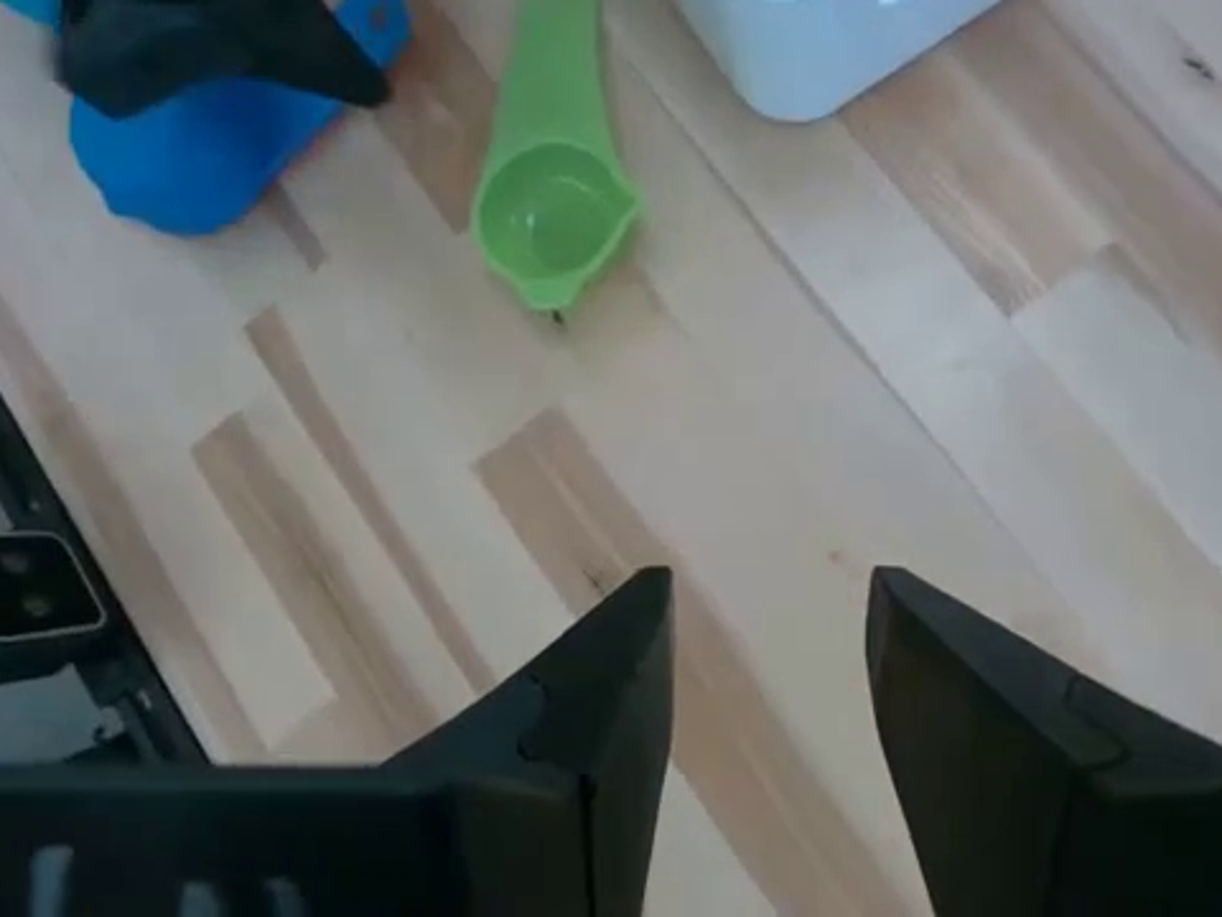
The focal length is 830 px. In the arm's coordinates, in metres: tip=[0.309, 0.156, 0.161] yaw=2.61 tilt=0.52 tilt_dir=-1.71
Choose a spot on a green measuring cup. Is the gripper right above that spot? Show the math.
Green measuring cup: pixel (558, 199)
Spot straight below the gripper: (837, 584)
Offset right in the picture ≈ -0.092 m
Offset up in the picture ≈ 0.131 m
Picture right, in the arm's axes = (cos(yaw), sin(yaw)) = (cos(2.61), sin(2.61)) = (-0.862, 0.507)
Picture up, in the arm's axes = (-sin(yaw), cos(yaw)) = (-0.507, -0.862)
Move = offset right × picture right + offset up × picture up = -0.092 × (-0.862, 0.507) + 0.131 × (-0.507, -0.862) = (0.013, -0.160) m
Target = tip + move = (0.309, 0.156) + (0.013, -0.160) = (0.322, -0.004) m
Length of the move = √(0.013² + (-0.160)²) = 0.161 m
Lined up (within 0.02 m)? 0.161 ≥ 0.02, so no
